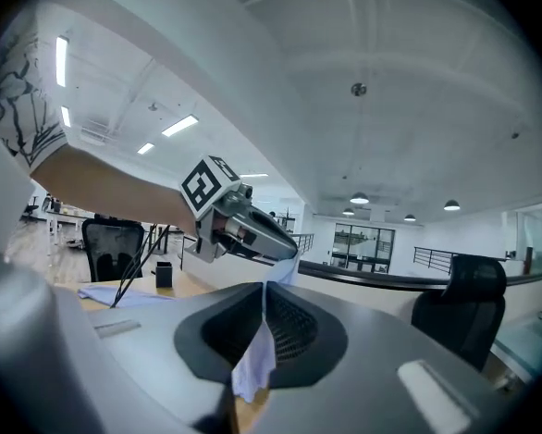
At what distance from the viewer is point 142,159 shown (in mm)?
4050

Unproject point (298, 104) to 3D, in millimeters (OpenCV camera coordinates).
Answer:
(531, -2136, 2205)

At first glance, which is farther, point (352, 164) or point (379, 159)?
point (352, 164)

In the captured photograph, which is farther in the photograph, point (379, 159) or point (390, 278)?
point (379, 159)

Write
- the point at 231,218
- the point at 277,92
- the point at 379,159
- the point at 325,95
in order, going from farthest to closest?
the point at 379,159 > the point at 325,95 > the point at 277,92 > the point at 231,218

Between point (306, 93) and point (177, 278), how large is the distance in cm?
308.6

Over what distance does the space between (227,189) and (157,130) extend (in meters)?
5.214

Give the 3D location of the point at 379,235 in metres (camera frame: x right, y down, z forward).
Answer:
(4.943, 0.853, 5.468)

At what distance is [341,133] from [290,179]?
164.5cm

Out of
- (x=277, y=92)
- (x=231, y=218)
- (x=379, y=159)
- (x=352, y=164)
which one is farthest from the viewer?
(x=352, y=164)

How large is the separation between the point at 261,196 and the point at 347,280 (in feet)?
17.809

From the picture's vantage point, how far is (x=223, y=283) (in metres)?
0.735

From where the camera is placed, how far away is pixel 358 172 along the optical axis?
411.9 cm

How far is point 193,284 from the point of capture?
715 mm

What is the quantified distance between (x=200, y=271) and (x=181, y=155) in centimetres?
570.3

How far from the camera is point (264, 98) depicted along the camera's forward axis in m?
1.374

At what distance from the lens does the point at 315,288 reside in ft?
1.801

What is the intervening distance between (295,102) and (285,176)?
145.5cm

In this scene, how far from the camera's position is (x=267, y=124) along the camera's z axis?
5.046 ft

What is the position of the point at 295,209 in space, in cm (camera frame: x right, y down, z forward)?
(92.8, -28.0, 525.0)

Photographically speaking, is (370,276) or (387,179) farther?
(387,179)

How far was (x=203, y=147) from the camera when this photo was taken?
4.292 m

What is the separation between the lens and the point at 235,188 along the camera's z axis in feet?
0.685
